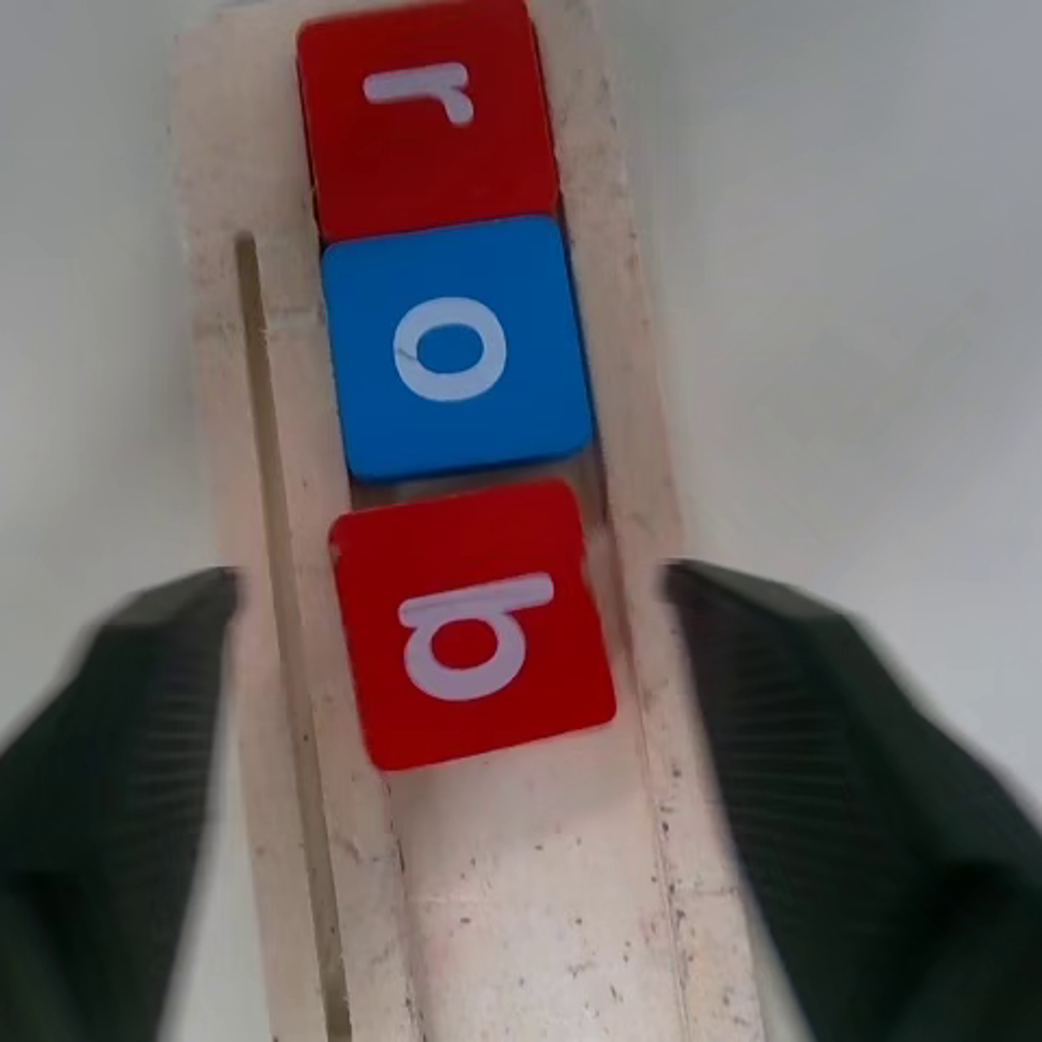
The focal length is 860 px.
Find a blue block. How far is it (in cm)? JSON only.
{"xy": [452, 320], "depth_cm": 10.9}
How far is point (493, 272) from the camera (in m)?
0.11
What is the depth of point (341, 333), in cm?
10.9
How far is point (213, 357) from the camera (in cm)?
11.5
